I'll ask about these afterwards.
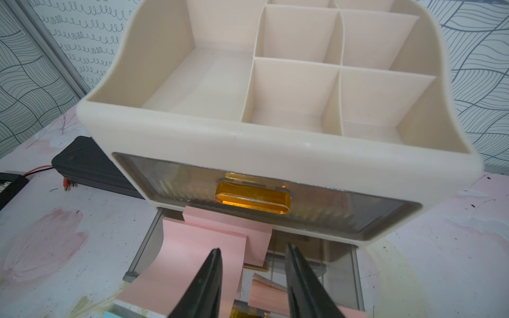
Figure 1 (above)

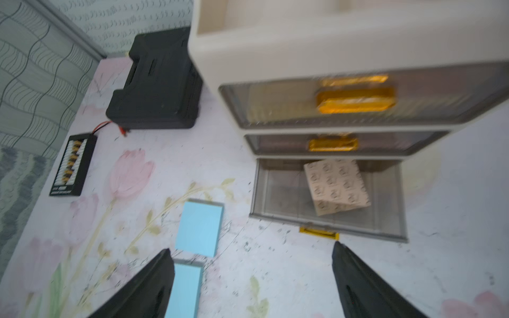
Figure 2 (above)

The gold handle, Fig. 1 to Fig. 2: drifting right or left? right
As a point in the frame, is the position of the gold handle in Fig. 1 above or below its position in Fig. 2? below
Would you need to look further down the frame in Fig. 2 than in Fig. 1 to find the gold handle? no
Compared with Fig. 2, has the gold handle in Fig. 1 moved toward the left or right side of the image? left
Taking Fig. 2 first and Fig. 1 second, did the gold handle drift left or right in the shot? left
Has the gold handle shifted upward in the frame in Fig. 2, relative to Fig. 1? yes
